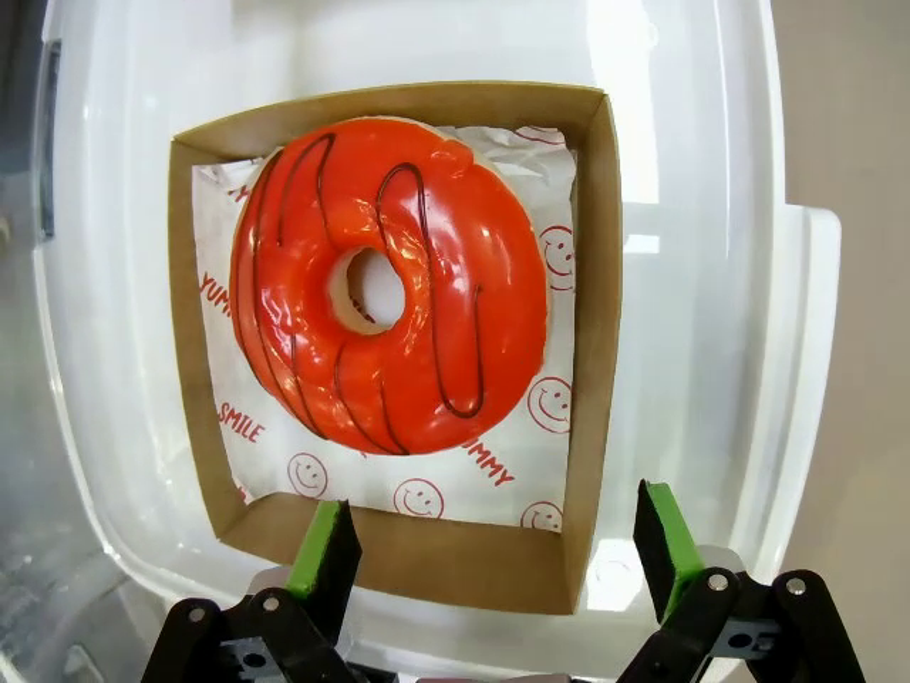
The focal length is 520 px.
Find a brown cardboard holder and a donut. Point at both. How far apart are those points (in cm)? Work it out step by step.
Brown cardboard holder: pixel (457, 562), depth ≈ 16.2 cm
Donut: pixel (415, 384), depth ≈ 12.8 cm
Offset across the image ≈ 6.3 cm
Depth offset = 16.2 − 12.8 = 3.4 cm
Total distance = √(offset across the image² + depth offset²) = √(6.3² + 3.4²) = 7.2 cm
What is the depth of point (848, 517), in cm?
14.1
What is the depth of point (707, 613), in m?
0.079
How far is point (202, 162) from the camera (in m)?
0.149
